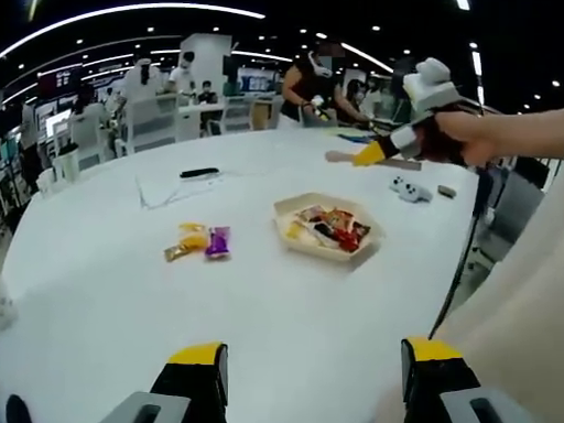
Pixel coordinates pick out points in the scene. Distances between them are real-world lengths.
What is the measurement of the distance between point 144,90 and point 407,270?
2.45 metres

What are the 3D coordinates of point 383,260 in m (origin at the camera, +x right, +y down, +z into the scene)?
(0.183, 0.087, 0.388)

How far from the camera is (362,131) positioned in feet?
5.79

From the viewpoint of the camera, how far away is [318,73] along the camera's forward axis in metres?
1.50

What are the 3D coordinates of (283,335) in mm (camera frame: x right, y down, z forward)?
(-1, 148, 254)

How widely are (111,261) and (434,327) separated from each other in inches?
21.17

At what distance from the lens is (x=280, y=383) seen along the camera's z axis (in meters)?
0.20

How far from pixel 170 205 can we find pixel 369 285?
1.493 feet

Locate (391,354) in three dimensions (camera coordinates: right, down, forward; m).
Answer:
(0.132, 0.175, 0.227)

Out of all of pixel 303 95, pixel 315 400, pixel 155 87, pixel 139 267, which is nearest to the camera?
pixel 315 400

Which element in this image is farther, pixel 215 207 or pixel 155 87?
pixel 155 87

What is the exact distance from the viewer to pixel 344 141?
1291 millimetres

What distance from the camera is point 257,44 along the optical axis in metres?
4.88

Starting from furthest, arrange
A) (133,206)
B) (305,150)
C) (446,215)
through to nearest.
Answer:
1. (305,150)
2. (446,215)
3. (133,206)

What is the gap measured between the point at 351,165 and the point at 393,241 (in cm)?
49.0

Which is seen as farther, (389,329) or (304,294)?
(304,294)

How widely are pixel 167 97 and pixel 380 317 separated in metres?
1.98

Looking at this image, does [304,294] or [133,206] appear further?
[133,206]

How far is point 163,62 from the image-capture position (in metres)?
4.40

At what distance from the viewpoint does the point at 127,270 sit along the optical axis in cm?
32.0

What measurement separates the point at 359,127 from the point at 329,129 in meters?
0.43

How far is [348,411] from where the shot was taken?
6.58 inches

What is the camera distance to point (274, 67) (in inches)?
205.59
